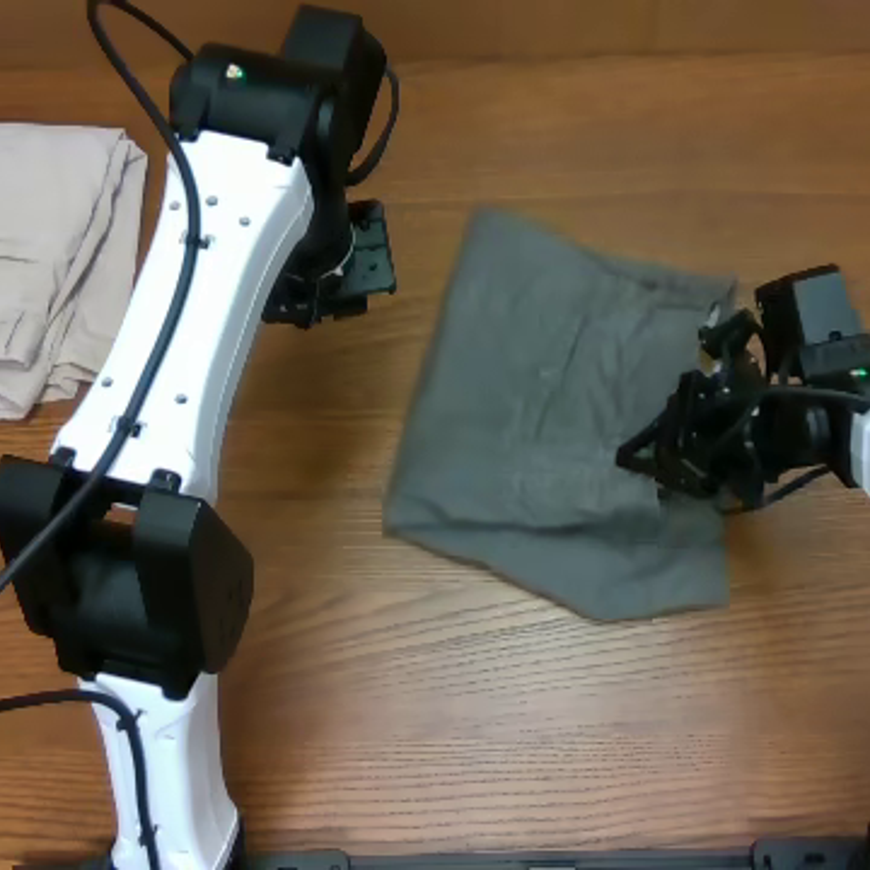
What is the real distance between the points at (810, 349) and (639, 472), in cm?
18.4
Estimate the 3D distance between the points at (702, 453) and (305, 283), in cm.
29.6
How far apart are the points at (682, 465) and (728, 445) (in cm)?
3.4
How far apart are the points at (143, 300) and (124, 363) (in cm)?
3.2
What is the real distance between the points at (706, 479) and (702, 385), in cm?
6.7
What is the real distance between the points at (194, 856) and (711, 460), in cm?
42.2
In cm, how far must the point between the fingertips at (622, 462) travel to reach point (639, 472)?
3.3
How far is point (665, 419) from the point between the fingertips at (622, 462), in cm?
5.9
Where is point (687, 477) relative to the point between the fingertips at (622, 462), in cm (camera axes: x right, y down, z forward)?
3.8, 0.8, -7.9
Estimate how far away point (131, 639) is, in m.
0.52
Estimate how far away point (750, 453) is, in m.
0.76
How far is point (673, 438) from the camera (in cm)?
76.5
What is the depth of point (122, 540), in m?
0.53
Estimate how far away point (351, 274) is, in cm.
71.4
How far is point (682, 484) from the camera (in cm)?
80.2
